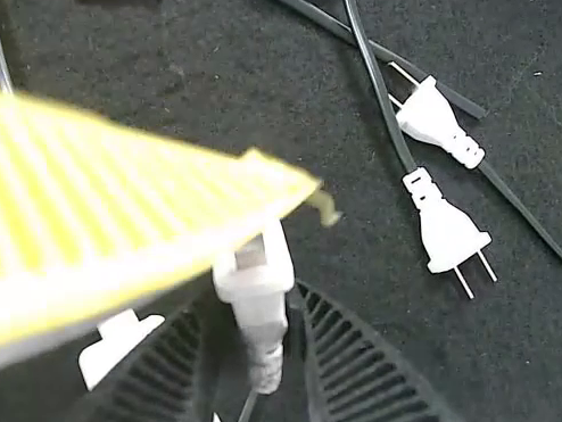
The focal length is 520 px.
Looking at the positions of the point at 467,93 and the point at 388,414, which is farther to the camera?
the point at 467,93

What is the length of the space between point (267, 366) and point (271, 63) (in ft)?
0.388

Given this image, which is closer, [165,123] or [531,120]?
[165,123]

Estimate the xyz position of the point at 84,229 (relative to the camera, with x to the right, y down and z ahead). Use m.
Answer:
(-0.017, 0.002, 0.045)

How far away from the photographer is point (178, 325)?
10.6 centimetres

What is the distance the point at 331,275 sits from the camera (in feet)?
0.615

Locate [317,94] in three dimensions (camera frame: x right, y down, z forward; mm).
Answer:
(14, -45, 200)

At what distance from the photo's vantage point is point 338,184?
0.640ft

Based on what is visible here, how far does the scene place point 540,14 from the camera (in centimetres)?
23.5

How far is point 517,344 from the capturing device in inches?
7.87

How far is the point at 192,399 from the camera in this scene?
0.298 ft

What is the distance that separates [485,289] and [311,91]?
0.339ft

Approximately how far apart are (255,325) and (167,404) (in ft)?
0.099

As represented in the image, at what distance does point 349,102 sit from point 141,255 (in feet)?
0.545

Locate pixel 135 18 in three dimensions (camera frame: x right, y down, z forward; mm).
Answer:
(-51, -68, 188)

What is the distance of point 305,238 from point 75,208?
145mm

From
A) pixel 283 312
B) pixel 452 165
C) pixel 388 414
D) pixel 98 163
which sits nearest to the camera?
pixel 98 163

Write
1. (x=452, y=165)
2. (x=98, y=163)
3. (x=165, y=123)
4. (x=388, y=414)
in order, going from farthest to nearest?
(x=452, y=165)
(x=165, y=123)
(x=388, y=414)
(x=98, y=163)

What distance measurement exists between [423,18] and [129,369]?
18.7cm

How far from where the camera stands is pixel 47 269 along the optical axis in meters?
0.041

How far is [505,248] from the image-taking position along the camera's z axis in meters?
0.207

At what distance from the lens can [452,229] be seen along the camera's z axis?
0.623ft
